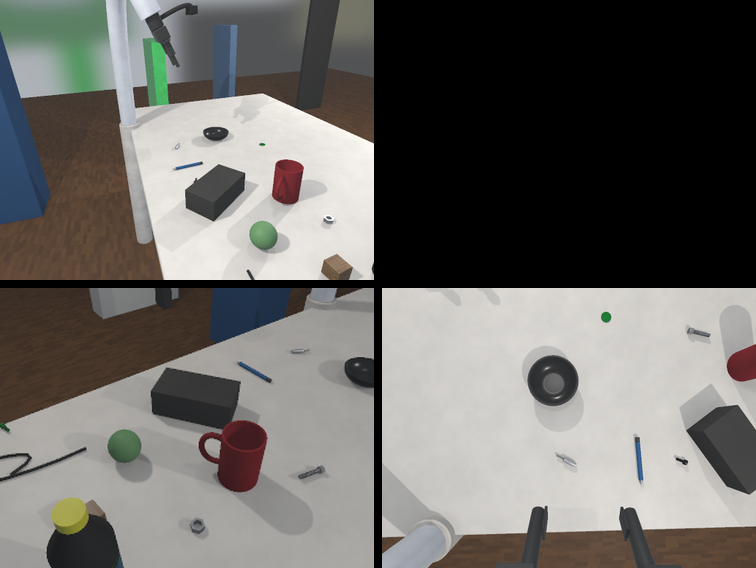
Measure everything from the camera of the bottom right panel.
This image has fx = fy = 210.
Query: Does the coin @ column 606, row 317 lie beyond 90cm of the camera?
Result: No.
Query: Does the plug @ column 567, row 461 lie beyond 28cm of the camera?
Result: Yes.
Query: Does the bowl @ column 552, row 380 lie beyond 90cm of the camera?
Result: No.
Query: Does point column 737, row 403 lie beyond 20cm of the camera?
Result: Yes.
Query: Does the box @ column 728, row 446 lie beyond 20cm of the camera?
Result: Yes.
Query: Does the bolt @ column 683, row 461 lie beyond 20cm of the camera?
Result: Yes.
